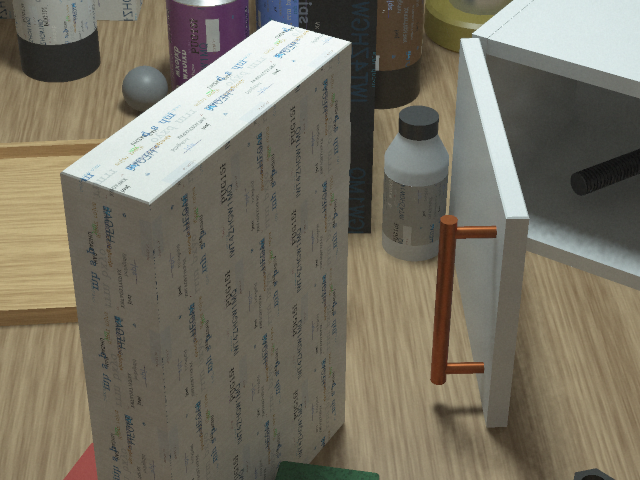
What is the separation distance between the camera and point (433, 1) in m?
1.395

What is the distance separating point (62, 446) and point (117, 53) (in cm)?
55.3

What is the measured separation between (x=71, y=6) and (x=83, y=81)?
7.6cm

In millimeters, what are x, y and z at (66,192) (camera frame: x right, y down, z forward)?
(-122, -23, 676)

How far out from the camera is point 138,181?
664 millimetres

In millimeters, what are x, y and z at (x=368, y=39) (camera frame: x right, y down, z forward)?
(35, -147, 1027)

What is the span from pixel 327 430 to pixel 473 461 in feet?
0.320

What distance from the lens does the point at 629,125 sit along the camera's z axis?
122.4cm

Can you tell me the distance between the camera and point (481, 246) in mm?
945

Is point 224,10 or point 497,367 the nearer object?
point 497,367

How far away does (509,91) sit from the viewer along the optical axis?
110.2cm

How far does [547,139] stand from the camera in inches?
47.77

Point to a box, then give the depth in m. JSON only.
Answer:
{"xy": [219, 266], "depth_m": 0.727}

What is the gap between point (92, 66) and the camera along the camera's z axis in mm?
1342

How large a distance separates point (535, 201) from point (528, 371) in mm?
199

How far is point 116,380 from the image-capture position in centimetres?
73.2

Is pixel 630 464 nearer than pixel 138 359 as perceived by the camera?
No

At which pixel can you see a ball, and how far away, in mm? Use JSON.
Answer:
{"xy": [144, 87], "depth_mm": 1258}

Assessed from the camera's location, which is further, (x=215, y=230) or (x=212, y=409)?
(x=212, y=409)
